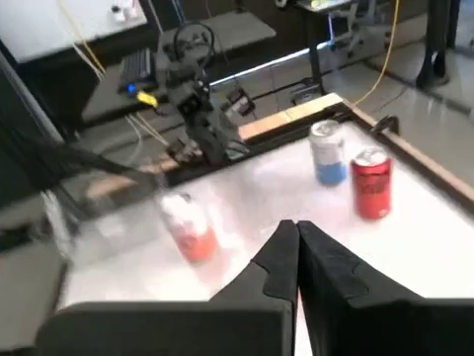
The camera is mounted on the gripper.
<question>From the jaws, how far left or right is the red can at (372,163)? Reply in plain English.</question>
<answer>The lateral offset of the red can at (372,163) from the gripper fingertips is 150 mm to the right.</answer>
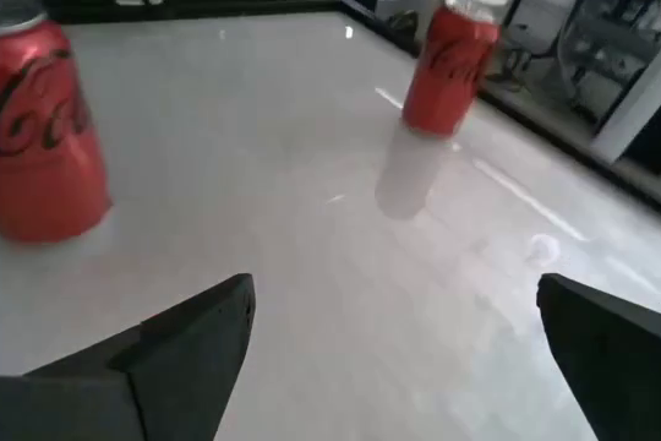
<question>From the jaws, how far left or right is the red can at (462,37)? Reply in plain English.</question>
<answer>The lateral offset of the red can at (462,37) from the gripper fingertips is 75 mm to the right.</answer>
